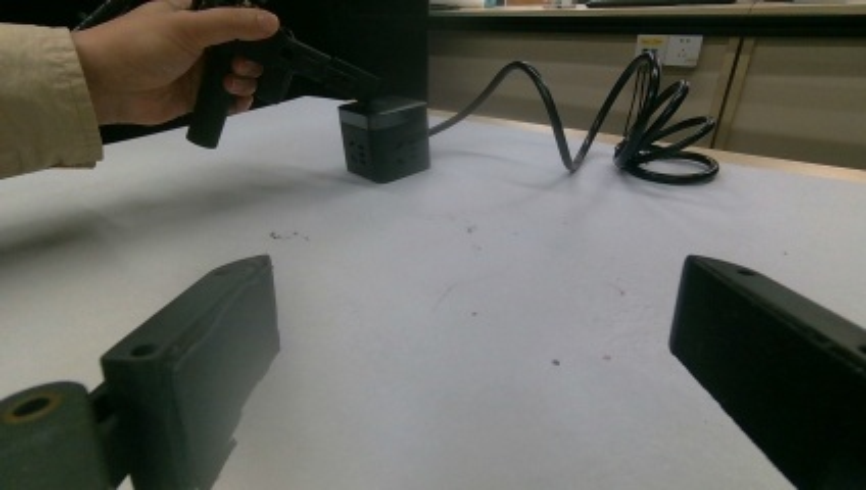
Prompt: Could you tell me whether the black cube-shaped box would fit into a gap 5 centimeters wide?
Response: No

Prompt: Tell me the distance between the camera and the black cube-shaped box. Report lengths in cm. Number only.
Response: 34

